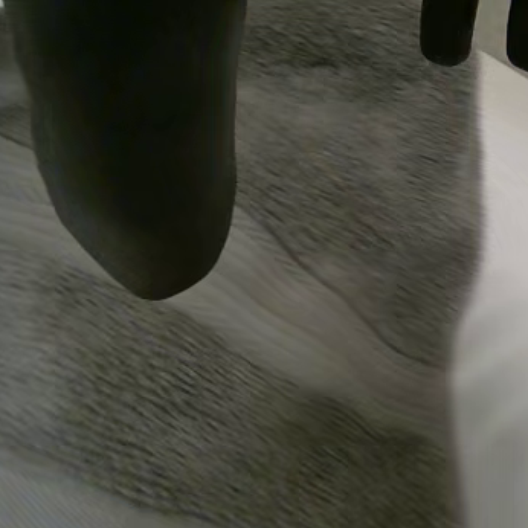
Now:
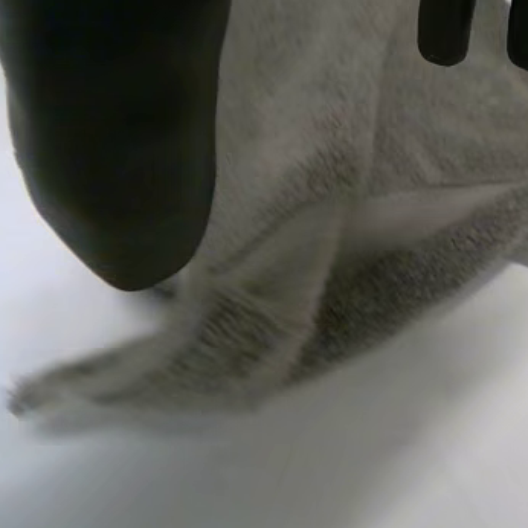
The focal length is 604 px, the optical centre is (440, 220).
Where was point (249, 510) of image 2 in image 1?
out of view
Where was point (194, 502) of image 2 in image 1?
out of view
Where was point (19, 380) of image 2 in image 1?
out of view
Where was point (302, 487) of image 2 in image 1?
out of view
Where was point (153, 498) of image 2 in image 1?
out of view
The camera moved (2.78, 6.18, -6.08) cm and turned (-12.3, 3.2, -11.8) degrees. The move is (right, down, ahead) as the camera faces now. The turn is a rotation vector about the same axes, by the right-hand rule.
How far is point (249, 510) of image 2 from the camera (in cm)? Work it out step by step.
In image 1: out of view, so can't triangulate
Estimated depth ≈ 17.0 cm
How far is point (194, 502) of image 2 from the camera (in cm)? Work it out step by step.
In image 1: out of view, so can't triangulate
Estimated depth ≈ 16.3 cm
